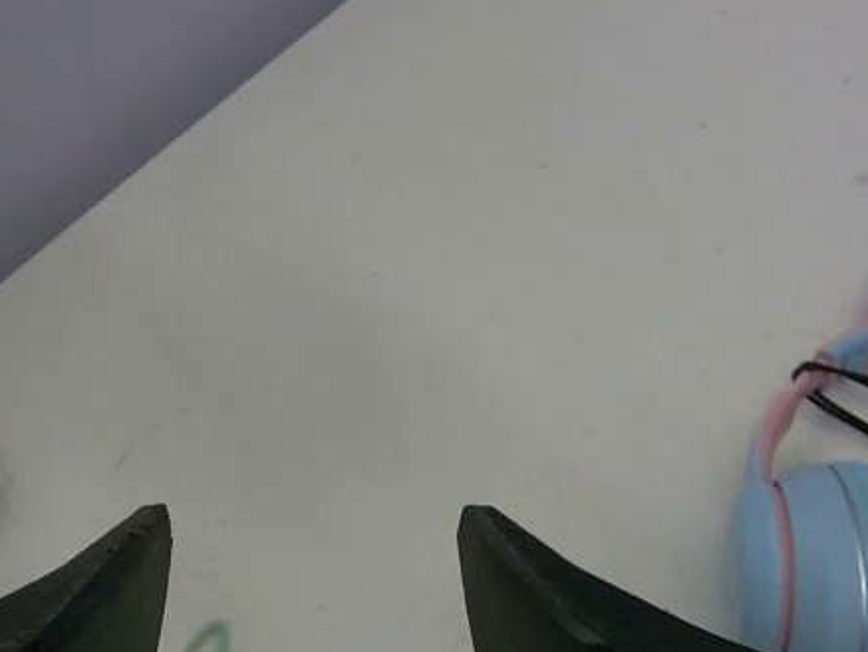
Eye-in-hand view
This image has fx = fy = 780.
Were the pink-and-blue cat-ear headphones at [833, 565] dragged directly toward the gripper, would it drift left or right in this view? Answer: Left
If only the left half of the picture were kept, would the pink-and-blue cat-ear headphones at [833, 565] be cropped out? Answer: Yes
